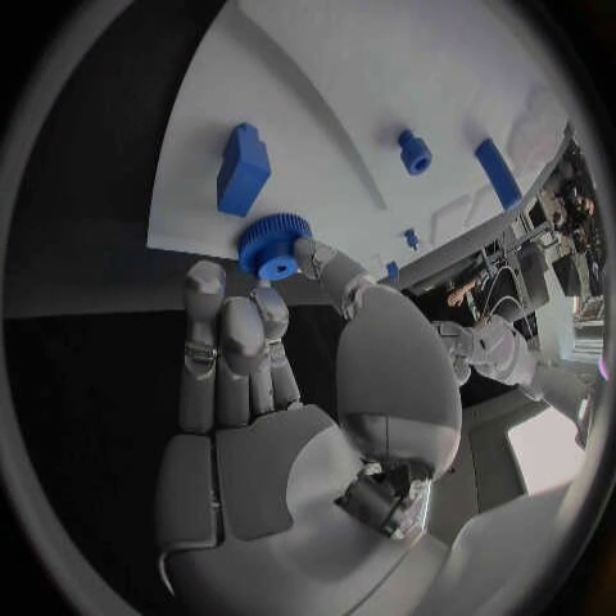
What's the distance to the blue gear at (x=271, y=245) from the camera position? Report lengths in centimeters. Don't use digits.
eleven centimetres
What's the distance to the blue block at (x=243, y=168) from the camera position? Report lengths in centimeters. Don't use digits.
five centimetres
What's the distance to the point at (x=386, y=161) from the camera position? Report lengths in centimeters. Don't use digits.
eight centimetres
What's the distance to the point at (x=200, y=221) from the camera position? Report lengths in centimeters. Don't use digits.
nine centimetres
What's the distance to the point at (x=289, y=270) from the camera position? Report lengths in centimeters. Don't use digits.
thirteen centimetres
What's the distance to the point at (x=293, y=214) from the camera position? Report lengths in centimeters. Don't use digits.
eleven centimetres
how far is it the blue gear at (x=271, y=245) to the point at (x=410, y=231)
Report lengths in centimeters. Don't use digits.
seventeen centimetres
